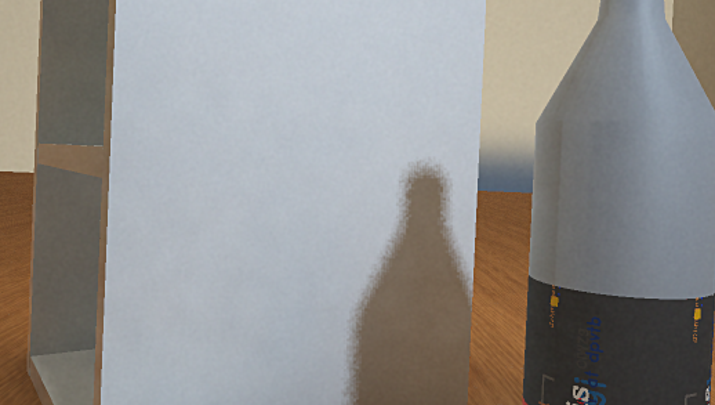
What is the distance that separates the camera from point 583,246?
30.5 centimetres

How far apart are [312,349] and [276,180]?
0.115 meters

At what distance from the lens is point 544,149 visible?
1.066ft

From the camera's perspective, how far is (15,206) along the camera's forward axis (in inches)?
88.68

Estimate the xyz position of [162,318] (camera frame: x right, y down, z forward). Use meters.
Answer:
(-0.112, 0.067, 0.399)

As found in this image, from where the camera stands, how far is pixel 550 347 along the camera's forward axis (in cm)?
32.0

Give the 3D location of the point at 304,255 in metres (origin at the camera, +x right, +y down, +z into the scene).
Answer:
(-0.034, 0.034, 0.445)

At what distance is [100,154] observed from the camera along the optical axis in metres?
0.400

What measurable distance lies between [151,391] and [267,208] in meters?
0.125

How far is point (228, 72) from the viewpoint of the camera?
16.04 inches

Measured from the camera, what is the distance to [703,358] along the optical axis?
12.04 inches

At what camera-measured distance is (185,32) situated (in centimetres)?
39.2

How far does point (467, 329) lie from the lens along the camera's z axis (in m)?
0.526

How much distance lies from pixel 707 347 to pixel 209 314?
27.0 cm

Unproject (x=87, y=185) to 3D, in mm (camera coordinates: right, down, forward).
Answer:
(-253, -16, 645)
